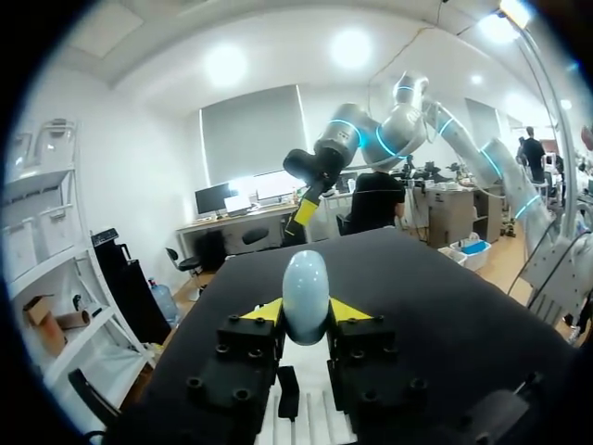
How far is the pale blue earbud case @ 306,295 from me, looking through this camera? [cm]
9.2cm
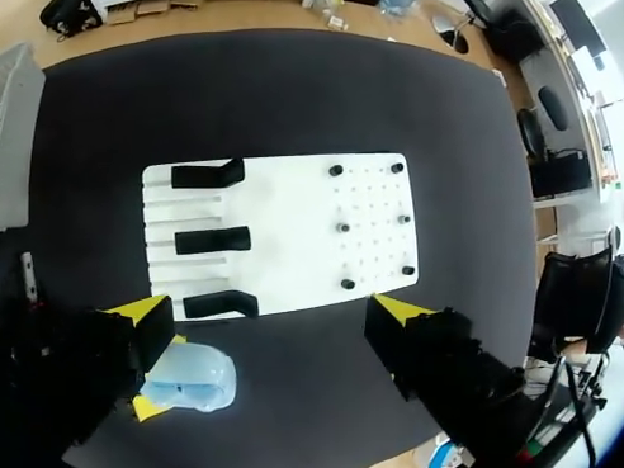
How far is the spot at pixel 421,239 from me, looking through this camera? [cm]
32.1cm
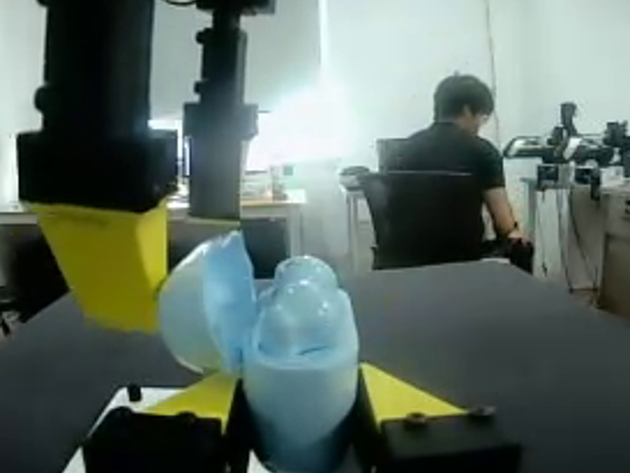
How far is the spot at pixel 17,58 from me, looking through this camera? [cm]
236.2cm
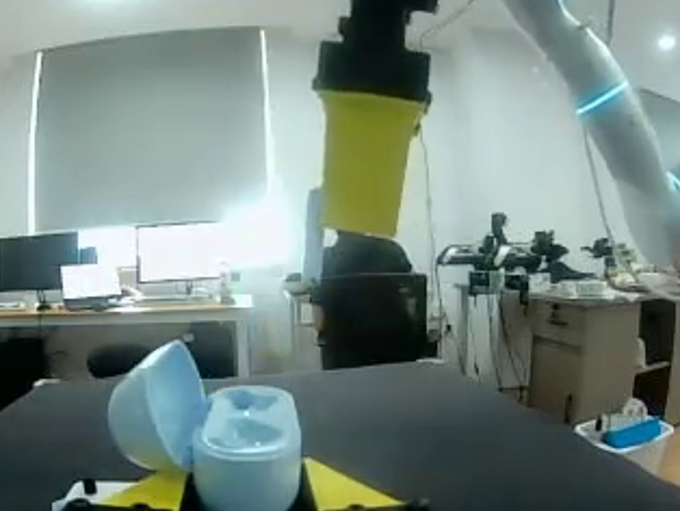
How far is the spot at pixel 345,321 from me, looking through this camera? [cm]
161.2cm
